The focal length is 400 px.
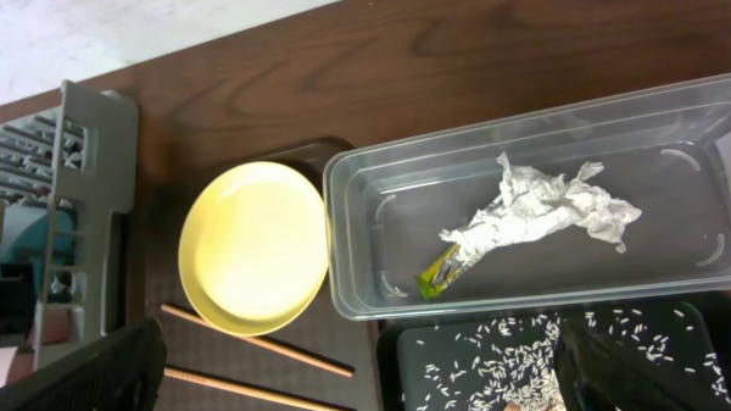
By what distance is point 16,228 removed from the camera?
391mm

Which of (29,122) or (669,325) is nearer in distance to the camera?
(669,325)

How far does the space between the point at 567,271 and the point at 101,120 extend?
545 millimetres

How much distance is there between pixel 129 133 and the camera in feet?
1.700

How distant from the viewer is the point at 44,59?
0.537m

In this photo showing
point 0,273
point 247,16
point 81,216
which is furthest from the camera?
point 247,16

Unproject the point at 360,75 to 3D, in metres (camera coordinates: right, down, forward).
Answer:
(-0.007, -0.149, 0.453)

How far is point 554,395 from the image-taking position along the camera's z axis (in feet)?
1.084

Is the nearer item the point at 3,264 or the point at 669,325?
the point at 669,325

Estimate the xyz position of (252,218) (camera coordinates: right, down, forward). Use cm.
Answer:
(-12.9, 1.5, 44.7)

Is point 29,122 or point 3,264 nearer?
point 3,264

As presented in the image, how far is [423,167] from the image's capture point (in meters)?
0.369

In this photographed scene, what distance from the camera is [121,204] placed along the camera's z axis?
484 millimetres

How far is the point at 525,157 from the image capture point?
1.192ft

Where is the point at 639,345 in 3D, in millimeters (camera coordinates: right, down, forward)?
(219, 112, 319)

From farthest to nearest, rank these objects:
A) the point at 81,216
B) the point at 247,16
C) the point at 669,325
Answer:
the point at 247,16
the point at 81,216
the point at 669,325

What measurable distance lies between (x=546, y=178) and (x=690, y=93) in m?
0.105

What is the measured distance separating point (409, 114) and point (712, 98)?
0.243m

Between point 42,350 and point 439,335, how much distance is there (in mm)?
386

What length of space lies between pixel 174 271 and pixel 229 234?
0.275ft

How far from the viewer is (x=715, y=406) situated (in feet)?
0.217

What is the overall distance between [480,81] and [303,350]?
330 mm

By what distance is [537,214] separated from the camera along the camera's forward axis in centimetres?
31.7
